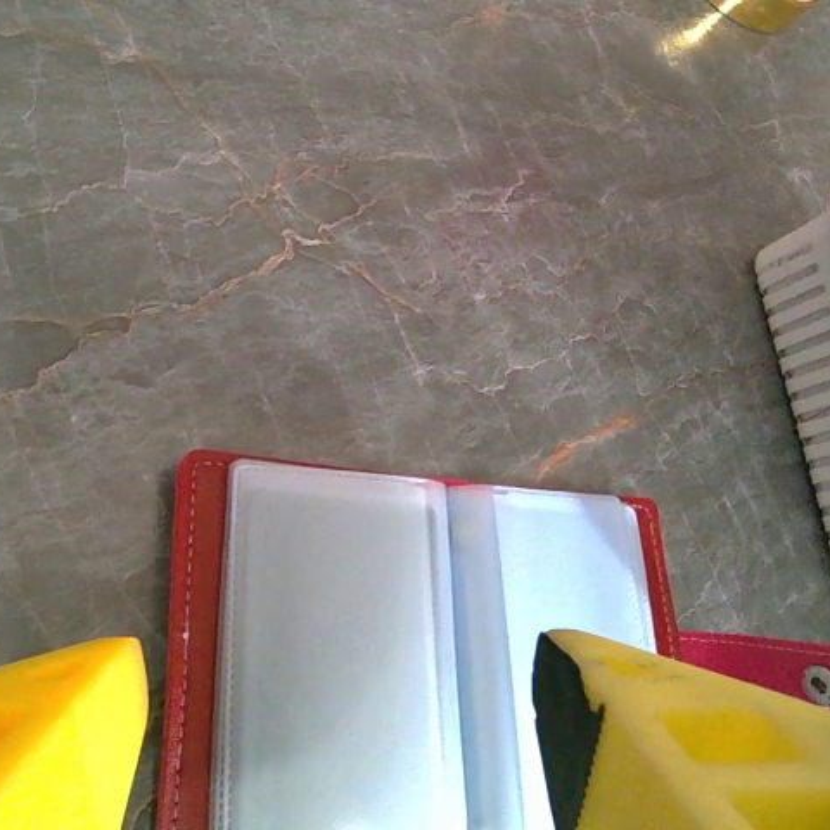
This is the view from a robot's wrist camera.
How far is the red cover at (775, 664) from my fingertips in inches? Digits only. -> 6.5
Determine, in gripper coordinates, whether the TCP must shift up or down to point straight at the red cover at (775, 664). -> down
